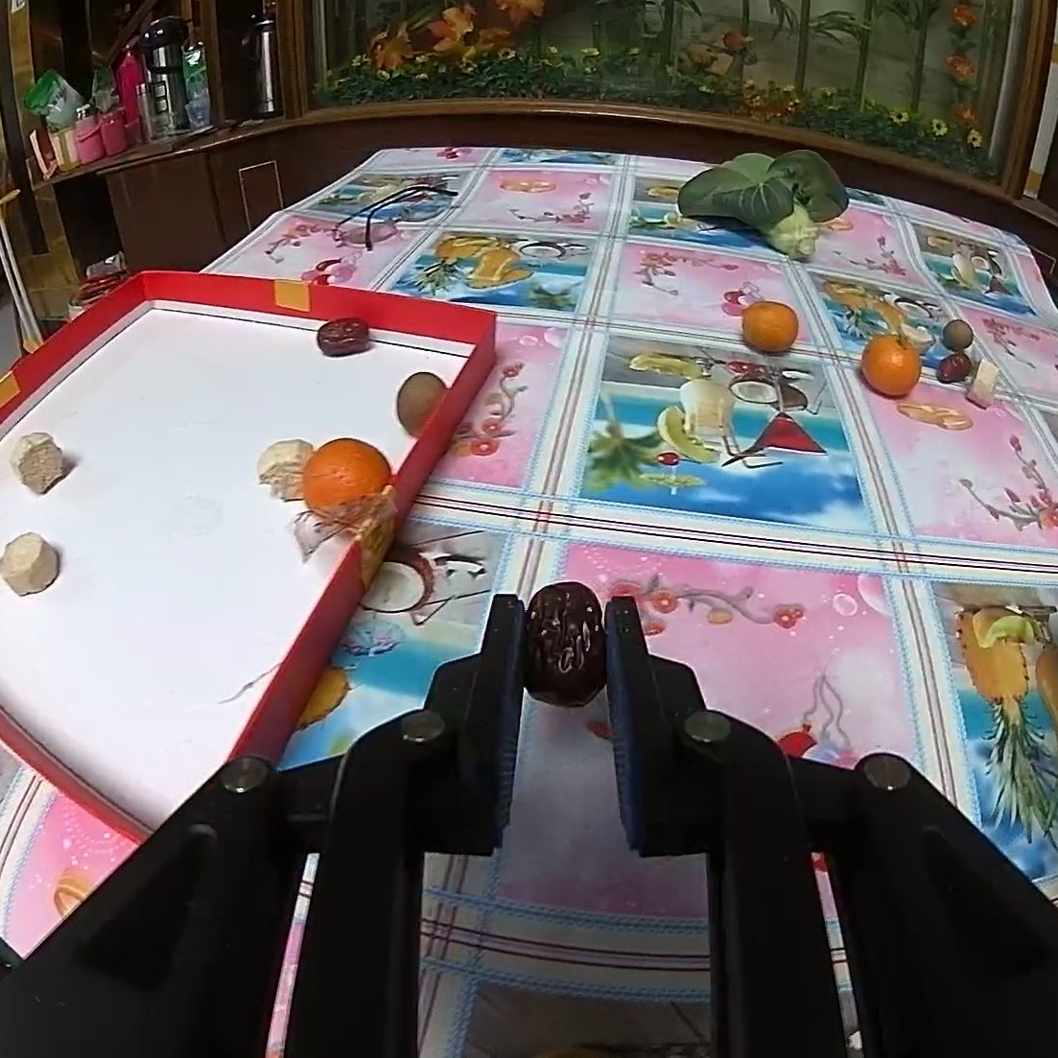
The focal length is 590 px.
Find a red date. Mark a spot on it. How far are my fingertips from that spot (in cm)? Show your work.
Where the fingertips would meet: pixel (561, 613), depth ≈ 13.1 cm
Red date: pixel (564, 648), depth ≈ 11.2 cm
Ahead = object depth - fingertip depth = 11.2 - 13.1 = -1.9 cm
Right of the fingertips ≈ 0.1 cm
Down from the fingertips ≈ 0.3 cm
Straight-line distance = √(ahead² + right² + down²) = √((-1.9)² + 0.1² + 0.3²) = 1.9 cm
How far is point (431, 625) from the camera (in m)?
0.183
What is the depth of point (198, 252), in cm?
129.2
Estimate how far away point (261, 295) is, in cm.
30.3
